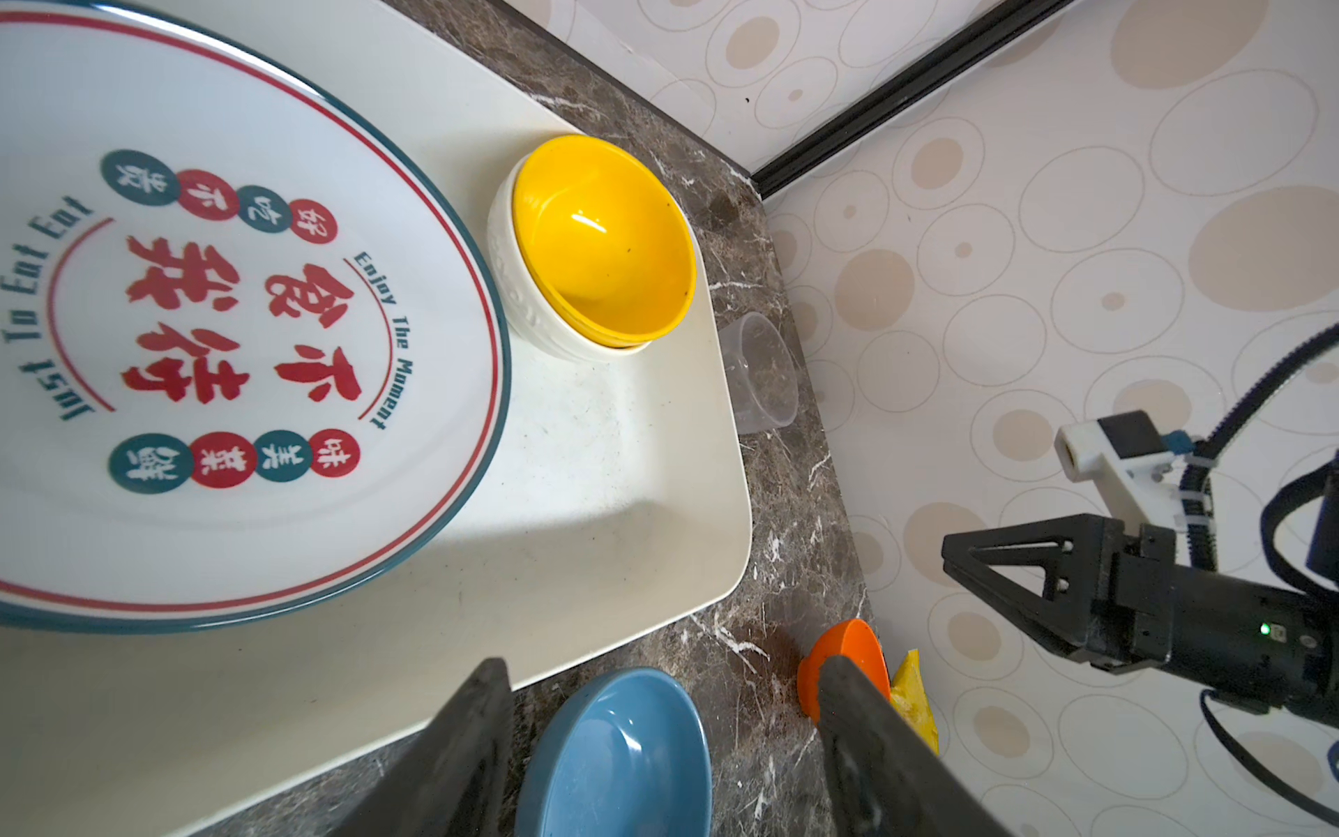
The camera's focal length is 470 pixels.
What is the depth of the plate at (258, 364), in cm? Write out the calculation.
True span ≈ 19.7 cm
Edge pixels: (254, 54), (254, 618)
Apparent span = 618 - 54 = 564 px
Depth = focal length * true span / apparent span = 470 * 19.7 / 564 = 16.4 cm
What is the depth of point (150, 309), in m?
0.158
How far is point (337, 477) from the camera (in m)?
0.186
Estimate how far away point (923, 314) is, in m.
0.621
